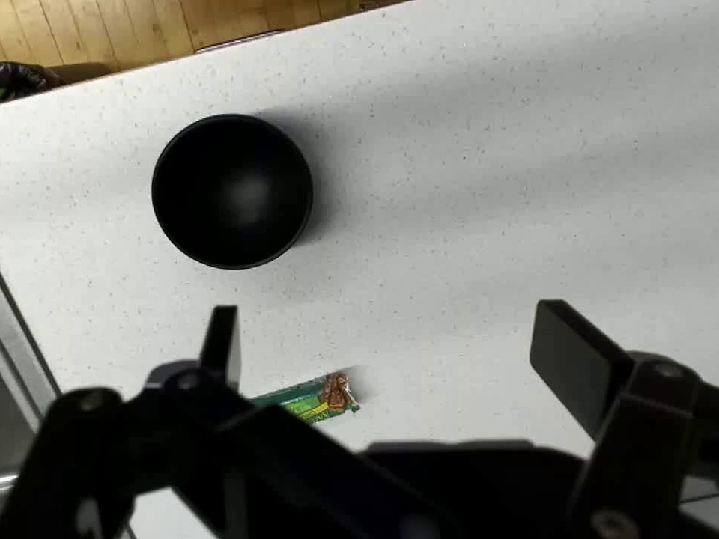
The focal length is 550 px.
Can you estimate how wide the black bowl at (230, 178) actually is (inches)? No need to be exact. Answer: About 5 inches.
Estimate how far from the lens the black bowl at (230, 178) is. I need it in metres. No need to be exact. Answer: About 0.47 metres.
